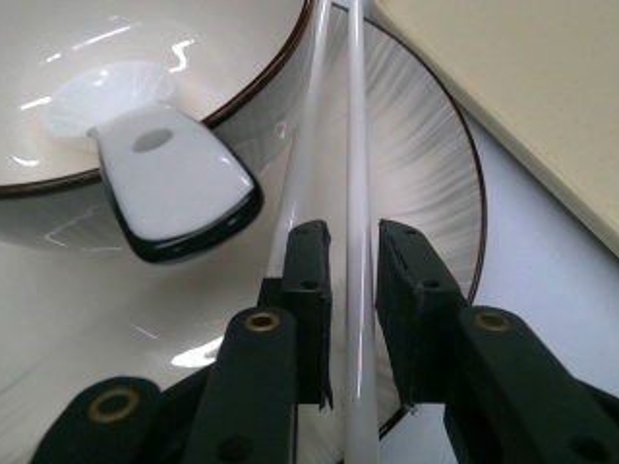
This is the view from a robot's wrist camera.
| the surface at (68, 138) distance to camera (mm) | 129 |
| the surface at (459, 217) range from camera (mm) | 121 |
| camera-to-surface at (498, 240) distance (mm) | 145 |
